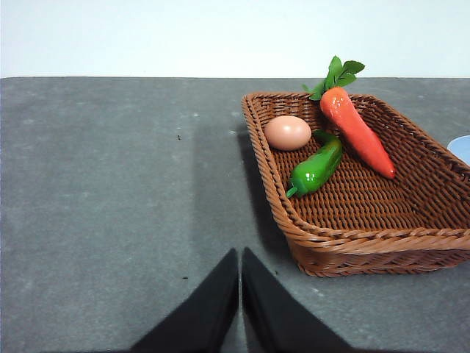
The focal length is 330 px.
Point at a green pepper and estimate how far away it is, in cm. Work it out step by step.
Pixel: (316, 167)
Endpoints: (302, 161), (329, 176)
Span in the image = √((329 - 302)² + (176 - 161)²) = 31 px
Real span ≈ 3.3 cm
Depth = focal length · real span / span in the image = 330 · 3.3 / 31 = 35.1 cm
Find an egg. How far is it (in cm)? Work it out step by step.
Pixel: (288, 132)
Endpoints: (282, 116), (293, 149)
Span in the image = √((293 - 282)² + (149 - 116)²) = 35 px
Real span ≈ 4.4 cm
Depth = focal length · real span / span in the image = 330 · 4.4 / 35 = 41.5 cm
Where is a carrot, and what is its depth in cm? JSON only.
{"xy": [357, 132], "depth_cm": 40.0}
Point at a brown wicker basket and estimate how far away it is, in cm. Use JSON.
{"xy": [367, 246], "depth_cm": 21.5}
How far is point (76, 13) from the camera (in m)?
0.59
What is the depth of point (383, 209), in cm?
33.6
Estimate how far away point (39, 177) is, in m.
0.36
